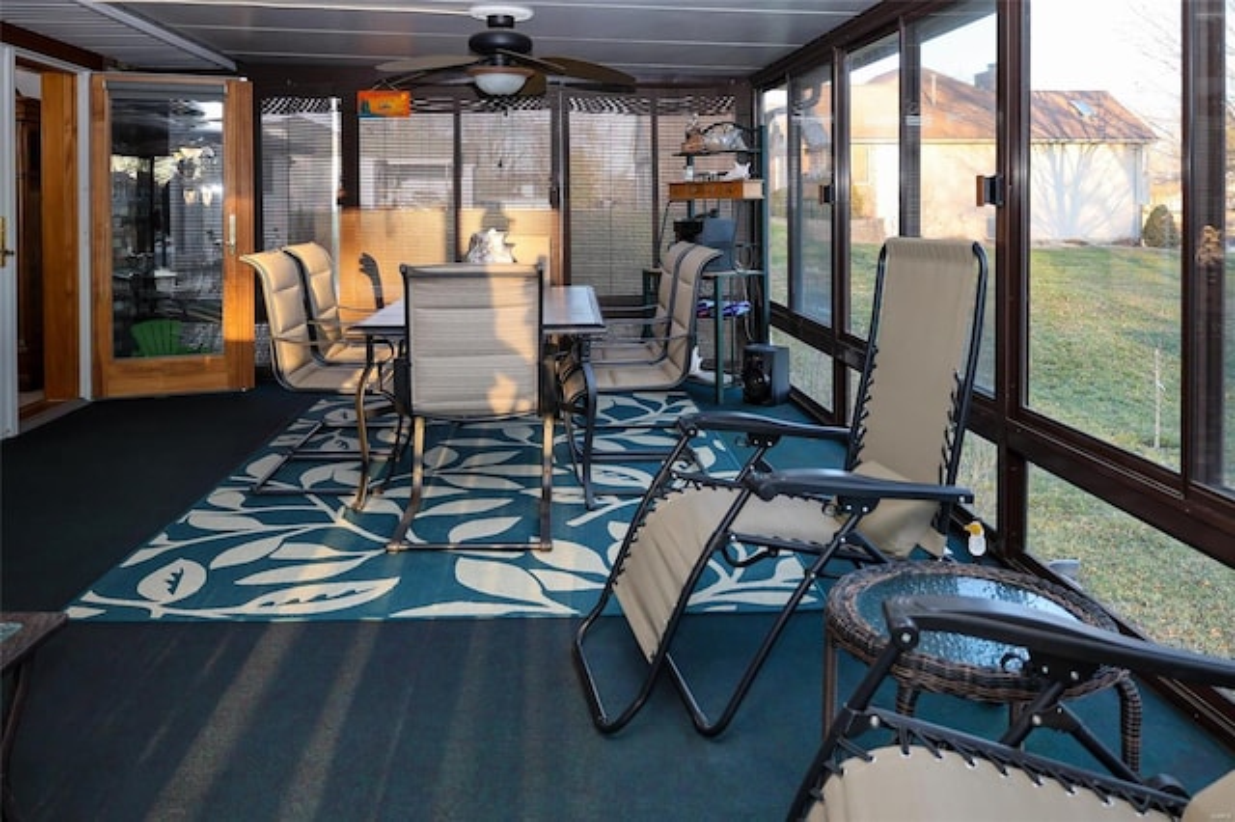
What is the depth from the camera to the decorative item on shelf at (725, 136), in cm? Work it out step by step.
Edge pixels: (702, 136), (746, 136)
Actual size across the line of sight ~ 30.9 cm
Size in pixels = 746 - 702 = 44 px
Focal length ~ 1130 px
Distance from the camera = focal length * actual size / size in pixels = 1130 * 30.9 / 44 = 793.6 cm
